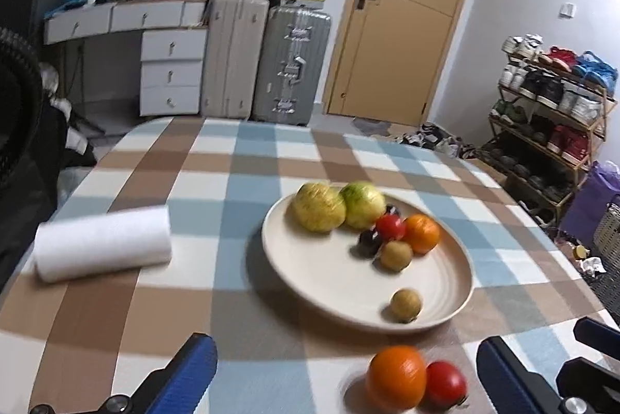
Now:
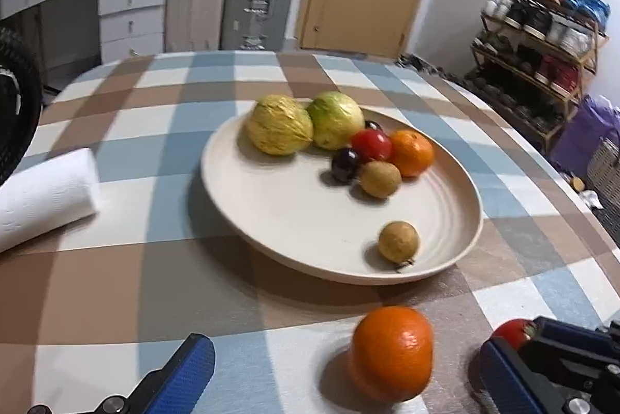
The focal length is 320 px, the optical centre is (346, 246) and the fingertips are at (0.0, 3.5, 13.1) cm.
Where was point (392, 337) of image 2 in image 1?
[397, 365]
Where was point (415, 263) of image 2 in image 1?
[418, 319]
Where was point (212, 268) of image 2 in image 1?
[266, 313]
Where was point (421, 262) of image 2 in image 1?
[423, 318]
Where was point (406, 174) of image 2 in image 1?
[417, 251]
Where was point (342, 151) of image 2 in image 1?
[367, 232]
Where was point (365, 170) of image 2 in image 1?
[384, 248]
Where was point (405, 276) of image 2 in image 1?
[410, 327]
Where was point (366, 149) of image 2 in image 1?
[386, 231]
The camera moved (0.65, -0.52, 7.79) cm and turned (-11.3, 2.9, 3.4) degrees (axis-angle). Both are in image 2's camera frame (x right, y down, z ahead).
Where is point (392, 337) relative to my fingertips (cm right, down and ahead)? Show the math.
Match in image 1: (397, 365)
Lens distortion: too large to triangulate
Depth by eye ≈ 14.1 cm
Right of the camera = (x − centre x) × depth / focal length = (392 − 346) × 14.1 / 320 = 2.0 cm
Down from the camera = (y − centre y) × depth / focal length = (337 − 246) × 14.1 / 320 = 4.0 cm
From the fingertips = (right, down, depth) − fingertips = (2.0, 4.0, 14.1) − (0.0, 3.5, 13.1) = (2.0, 0.5, 1.0) cm
Between the fingers? maybe
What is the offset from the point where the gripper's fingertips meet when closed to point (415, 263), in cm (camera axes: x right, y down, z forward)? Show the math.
Match in image 1: (418, 319)
Lens distortion: too large to triangulate
Depth by eye ≈ 22.6 cm
Right of the camera = (x − centre x) × depth / focal length = (415 − 346) × 22.6 / 320 = 4.9 cm
Down from the camera = (y − centre y) × depth / focal length = (263 − 246) × 22.6 / 320 = 1.2 cm
From the fingertips = (right, down, depth) − fingertips = (4.9, 1.2, 22.6) − (0.0, 3.5, 13.1) = (4.9, -2.3, 9.5) cm
Between the fingers? no
